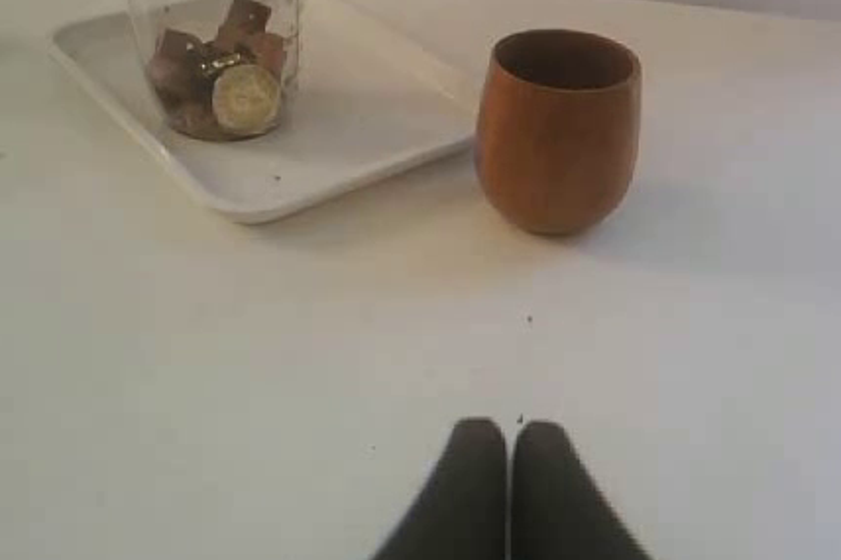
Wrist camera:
The span of the wooden cup from edge to edge is 6.9cm.
In the real scene, the white tray at (x=380, y=107) and the wooden cup at (x=560, y=111) are separated by 17.2cm, point to point.
Comparing the white tray with the wooden cup, the nearer to the camera is the wooden cup.
